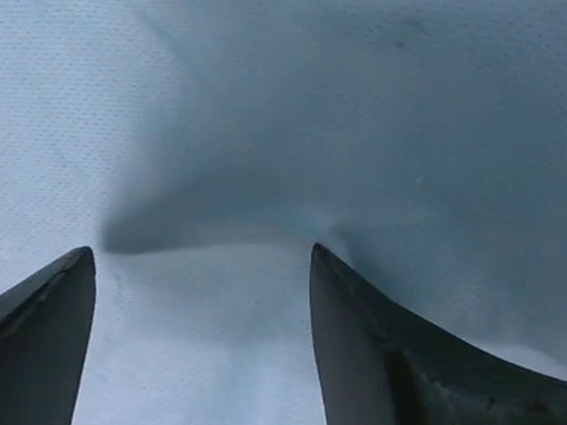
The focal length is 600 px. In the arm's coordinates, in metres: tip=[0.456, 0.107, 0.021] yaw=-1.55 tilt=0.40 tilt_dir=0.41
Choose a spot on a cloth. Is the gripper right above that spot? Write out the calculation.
Cloth: at (194, 54)
Spot straight below the gripper: (203, 252)
Offset right in the picture: about 0.000 m
Offset up in the picture: about 0.051 m
Picture right, in the arm's axes = (cos(yaw), sin(yaw)) = (cos(-1.55), sin(-1.55)) = (0.021, -1.000)
Picture up, in the arm's axes = (-sin(yaw), cos(yaw)) = (1.000, 0.021)
Move = offset right * picture right + offset up * picture up = 0.000 * (0.021, -1.000) + 0.051 * (1.000, 0.021) = (0.051, 0.001) m
Goal = tip + move = (0.456, 0.107) + (0.051, 0.001) = (0.507, 0.108) m
Distance to move = sqrt(0.051^2 + 0.001^2) = 0.051 m
Lined up (within 0.02 m)? 0.051 >= 0.02, so no
